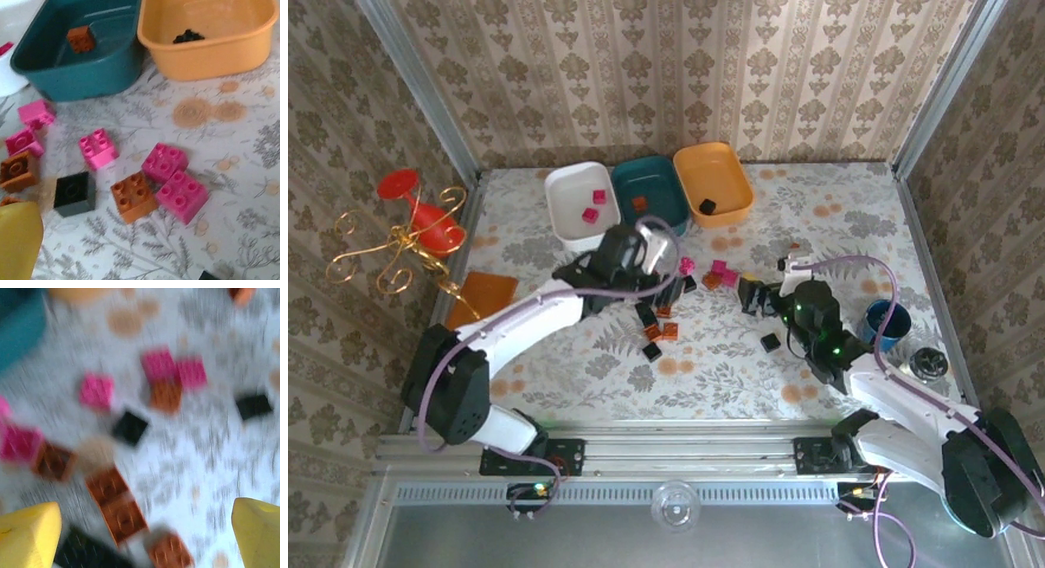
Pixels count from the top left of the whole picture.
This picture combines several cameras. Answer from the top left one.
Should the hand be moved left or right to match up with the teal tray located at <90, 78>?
Left, that's it.
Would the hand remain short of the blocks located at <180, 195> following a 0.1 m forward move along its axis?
Yes.
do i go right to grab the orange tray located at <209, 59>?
Yes.
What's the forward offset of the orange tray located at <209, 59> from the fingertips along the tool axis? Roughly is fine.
Something like 0.26 m.
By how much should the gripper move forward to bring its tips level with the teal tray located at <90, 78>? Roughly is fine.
Around 0.27 m forward.
